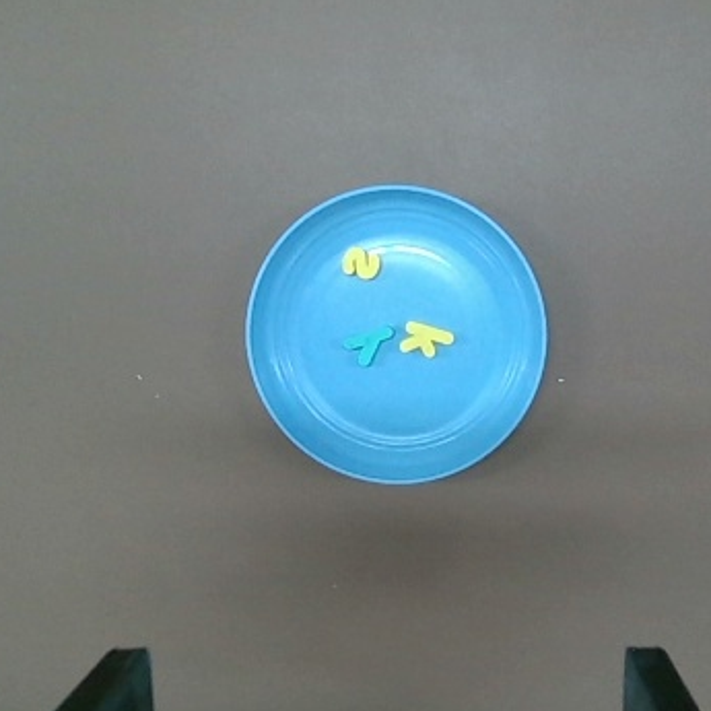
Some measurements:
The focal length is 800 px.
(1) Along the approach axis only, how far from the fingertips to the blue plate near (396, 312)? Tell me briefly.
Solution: Looks like 383 millimetres.
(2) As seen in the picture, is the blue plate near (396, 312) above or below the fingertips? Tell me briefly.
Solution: The blue plate near (396, 312) appears above the fingertips in the picture.
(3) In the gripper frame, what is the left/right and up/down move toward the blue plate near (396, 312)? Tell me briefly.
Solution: It's 20 millimetres left and 64 millimetres up.
